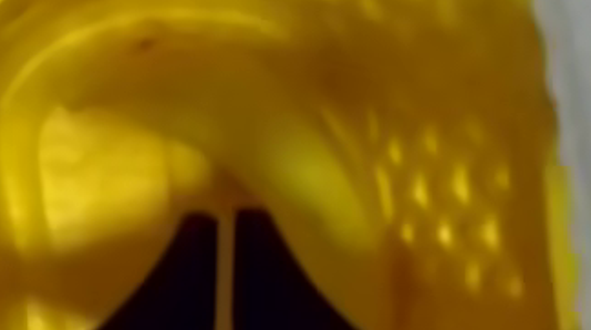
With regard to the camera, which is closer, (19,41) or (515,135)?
(515,135)

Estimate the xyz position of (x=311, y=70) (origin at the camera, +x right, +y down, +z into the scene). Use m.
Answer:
(0.005, -0.033, 0.245)

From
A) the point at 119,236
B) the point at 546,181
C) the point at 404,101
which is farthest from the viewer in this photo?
the point at 119,236

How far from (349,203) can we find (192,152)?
56 mm

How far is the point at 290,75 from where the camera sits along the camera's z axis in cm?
24.5

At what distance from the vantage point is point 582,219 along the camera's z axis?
0.256 meters

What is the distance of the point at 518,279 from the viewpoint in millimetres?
162

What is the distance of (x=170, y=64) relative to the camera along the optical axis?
0.794ft

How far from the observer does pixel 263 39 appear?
24.4 cm

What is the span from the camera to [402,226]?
226 millimetres

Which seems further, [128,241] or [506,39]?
[128,241]

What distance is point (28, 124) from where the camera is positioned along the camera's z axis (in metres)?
0.236

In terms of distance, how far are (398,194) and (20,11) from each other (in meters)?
0.138

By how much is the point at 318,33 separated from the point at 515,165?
0.102 metres

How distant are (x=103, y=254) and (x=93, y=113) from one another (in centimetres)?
4.9

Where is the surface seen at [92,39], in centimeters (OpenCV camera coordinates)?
(-7.1, -4.4, 23.8)

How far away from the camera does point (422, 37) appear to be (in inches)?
7.73

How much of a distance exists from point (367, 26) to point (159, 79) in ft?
0.244

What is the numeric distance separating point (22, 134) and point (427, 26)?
0.465ft

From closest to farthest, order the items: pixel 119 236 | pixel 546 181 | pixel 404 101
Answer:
pixel 546 181
pixel 404 101
pixel 119 236

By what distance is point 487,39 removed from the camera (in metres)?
0.161

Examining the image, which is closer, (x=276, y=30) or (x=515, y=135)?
(x=515, y=135)

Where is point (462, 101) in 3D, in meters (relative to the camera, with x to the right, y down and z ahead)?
(0.044, -0.016, 0.183)
